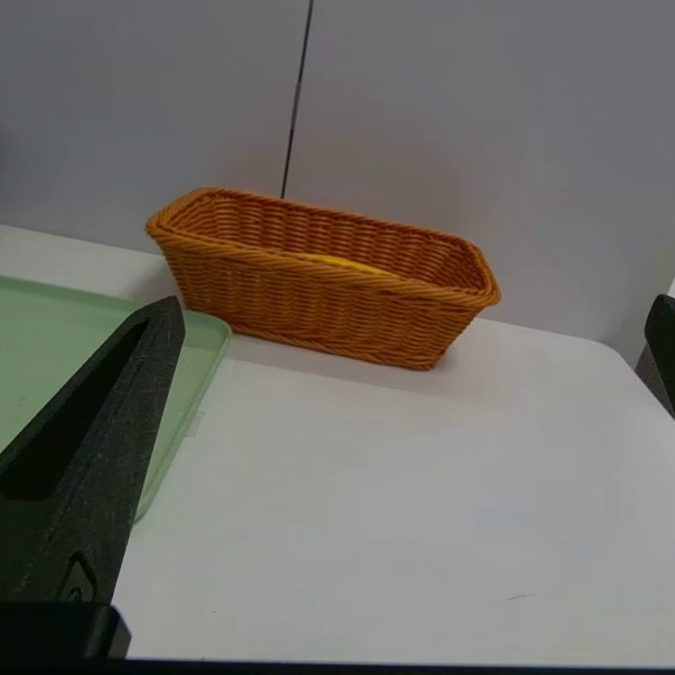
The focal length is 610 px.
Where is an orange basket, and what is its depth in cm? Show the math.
Pixel: (318, 280)
Opposite edges: (158, 245), (481, 312)
Size in pixels = √((481 - 158)² + (312 - 245)²) = 330 px
Real size ≈ 25.7 cm
Depth = focal length · real size / size in pixels = 610 · 25.7 / 330 = 47.5 cm
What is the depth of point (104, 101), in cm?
60.4
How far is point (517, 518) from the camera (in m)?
0.373
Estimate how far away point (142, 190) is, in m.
0.642
